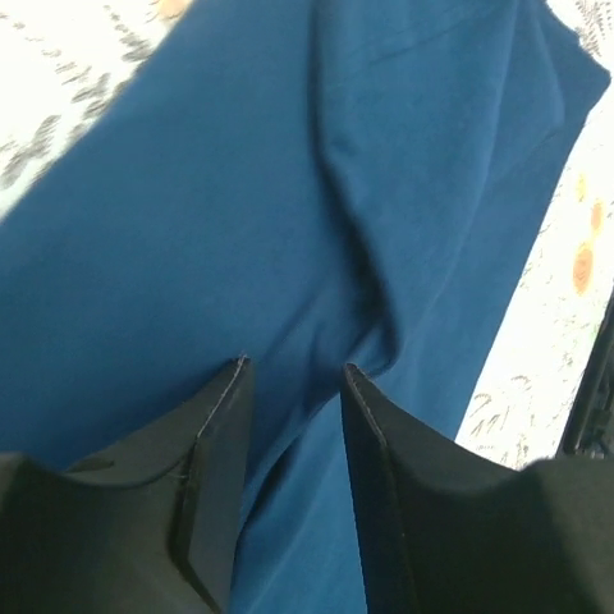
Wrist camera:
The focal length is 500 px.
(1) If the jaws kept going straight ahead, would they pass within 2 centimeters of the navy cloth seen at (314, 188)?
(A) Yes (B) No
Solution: B
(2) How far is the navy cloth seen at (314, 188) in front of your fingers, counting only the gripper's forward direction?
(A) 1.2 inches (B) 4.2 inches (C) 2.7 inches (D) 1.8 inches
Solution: D
